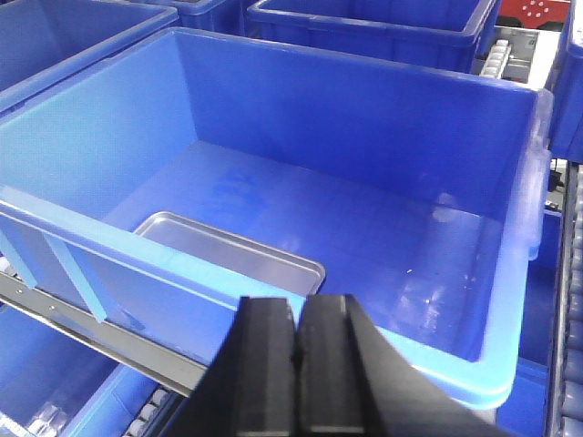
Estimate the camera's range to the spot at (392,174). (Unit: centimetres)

55.2

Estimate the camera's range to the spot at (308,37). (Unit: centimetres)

71.9

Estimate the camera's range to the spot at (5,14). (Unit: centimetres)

74.6

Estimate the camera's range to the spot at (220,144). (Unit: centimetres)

67.5

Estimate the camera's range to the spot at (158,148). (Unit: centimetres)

62.5

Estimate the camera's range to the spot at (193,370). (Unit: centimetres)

43.7

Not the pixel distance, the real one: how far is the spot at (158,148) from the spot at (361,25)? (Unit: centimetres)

34.2

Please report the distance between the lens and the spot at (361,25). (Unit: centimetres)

66.0

